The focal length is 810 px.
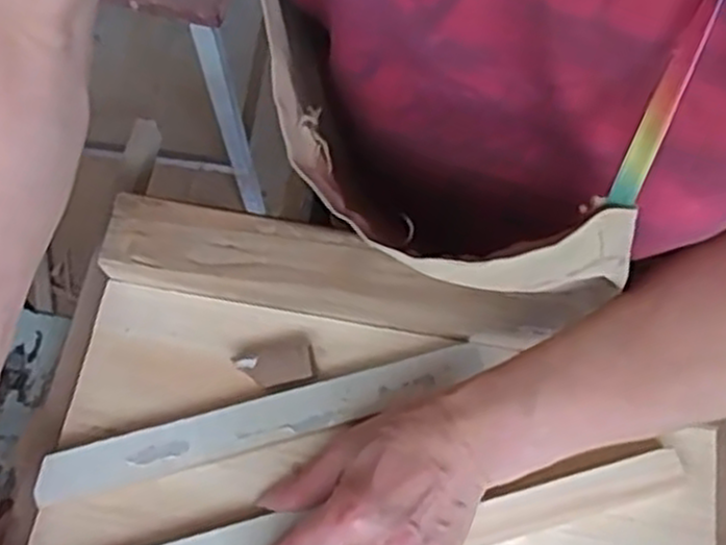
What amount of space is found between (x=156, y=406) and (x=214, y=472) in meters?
0.057

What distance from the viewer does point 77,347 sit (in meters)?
0.562

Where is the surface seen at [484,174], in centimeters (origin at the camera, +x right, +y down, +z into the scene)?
(5.8, -4.7, 38.2)

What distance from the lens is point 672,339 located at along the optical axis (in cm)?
41.1

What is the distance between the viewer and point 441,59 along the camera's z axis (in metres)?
0.311

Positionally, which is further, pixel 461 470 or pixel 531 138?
pixel 461 470

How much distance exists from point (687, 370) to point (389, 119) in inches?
7.53

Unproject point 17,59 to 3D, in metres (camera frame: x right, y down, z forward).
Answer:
(-0.181, -0.112, 0.421)

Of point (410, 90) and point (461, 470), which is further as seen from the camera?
point (461, 470)

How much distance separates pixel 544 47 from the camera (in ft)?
0.886

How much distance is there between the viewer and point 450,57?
12.05 inches

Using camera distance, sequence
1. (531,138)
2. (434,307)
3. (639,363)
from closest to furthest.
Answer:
1. (531,138)
2. (639,363)
3. (434,307)

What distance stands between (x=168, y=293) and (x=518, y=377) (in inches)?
9.89

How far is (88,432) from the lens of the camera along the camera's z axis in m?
0.535

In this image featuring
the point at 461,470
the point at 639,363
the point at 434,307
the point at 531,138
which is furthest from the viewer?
the point at 434,307

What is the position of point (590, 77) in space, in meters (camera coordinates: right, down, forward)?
(0.077, -0.066, 0.273)

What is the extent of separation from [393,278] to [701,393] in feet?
0.702

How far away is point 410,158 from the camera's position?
1.307 feet

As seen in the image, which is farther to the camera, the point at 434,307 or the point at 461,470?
the point at 434,307

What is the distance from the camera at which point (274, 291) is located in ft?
1.798

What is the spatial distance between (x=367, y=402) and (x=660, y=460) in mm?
192

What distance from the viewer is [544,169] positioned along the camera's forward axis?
353 millimetres

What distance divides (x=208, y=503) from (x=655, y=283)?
0.306 meters
